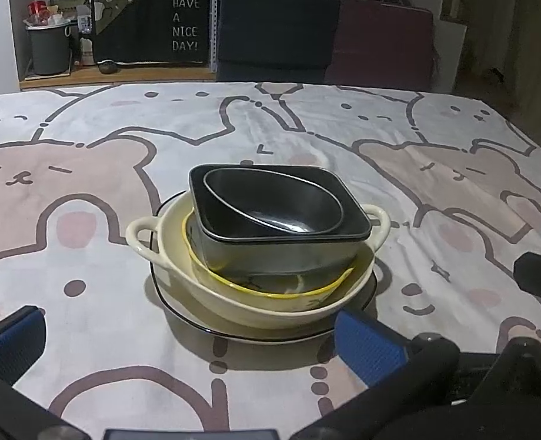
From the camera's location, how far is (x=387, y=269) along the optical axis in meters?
0.448

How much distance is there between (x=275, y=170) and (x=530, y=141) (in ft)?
2.314

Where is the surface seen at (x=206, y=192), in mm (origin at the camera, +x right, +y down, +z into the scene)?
(-50, -22, 340)

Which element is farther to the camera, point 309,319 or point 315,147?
point 315,147

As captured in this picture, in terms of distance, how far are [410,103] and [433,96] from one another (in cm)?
10.3

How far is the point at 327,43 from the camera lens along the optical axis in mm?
1393

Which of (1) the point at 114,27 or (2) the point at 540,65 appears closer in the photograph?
(1) the point at 114,27

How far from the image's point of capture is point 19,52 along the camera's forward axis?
191.4 centimetres

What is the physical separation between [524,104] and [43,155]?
3319 millimetres

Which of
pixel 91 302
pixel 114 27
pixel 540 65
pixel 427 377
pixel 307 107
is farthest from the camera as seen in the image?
pixel 540 65

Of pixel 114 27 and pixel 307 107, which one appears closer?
pixel 307 107

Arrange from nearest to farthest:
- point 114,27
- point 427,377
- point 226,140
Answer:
point 427,377 < point 226,140 < point 114,27

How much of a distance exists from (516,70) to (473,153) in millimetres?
2864

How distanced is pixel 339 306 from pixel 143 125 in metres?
0.440

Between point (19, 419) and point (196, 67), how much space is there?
2.405 m

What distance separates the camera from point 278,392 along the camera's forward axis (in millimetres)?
319

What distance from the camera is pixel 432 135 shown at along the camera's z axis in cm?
73.9

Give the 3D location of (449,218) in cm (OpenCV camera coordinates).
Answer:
(23.4, -0.1, 53.8)

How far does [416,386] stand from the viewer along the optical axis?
0.079m

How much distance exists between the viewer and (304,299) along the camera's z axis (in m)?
0.320

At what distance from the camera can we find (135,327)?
0.346 m

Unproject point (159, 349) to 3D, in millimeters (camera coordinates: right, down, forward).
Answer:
(-86, 104, 334)

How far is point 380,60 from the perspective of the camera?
2202 millimetres
